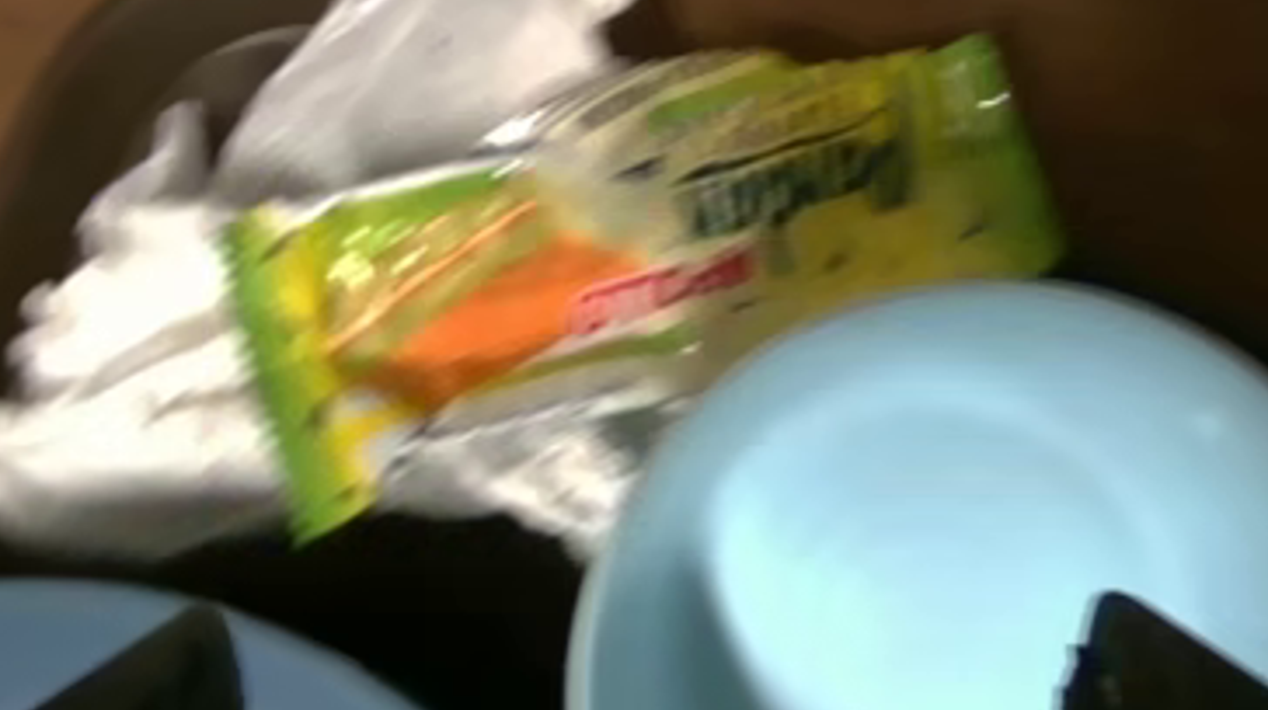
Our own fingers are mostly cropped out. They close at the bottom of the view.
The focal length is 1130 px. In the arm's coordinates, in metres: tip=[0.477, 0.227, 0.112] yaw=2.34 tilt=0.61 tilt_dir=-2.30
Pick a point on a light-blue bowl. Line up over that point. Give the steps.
Light-blue bowl: at (991, 450)
Where the gripper would land: (667, 605)
Gap right in the image ~ 0.055 m
Gap up in the image ~ 0.025 m
Image right, in the arm's axes = (cos(yaw), sin(yaw)) = (cos(2.34), sin(2.34)) = (-0.696, 0.718)
Image up, in the arm's axes = (-sin(yaw), cos(yaw)) = (-0.718, -0.696)
Move = gap right * image right + gap up * image up = 0.055 * (-0.696, 0.718) + 0.025 * (-0.718, -0.696) = (-0.056, 0.022) m
Target = tip + move = (0.477, 0.227) + (-0.056, 0.022) = (0.421, 0.249) m
Distance to move = sqrt((-0.056)**2 + 0.022**2) = 0.060 m
Already lined up (within 0.02 m)? 0.060 >= 0.02, so no
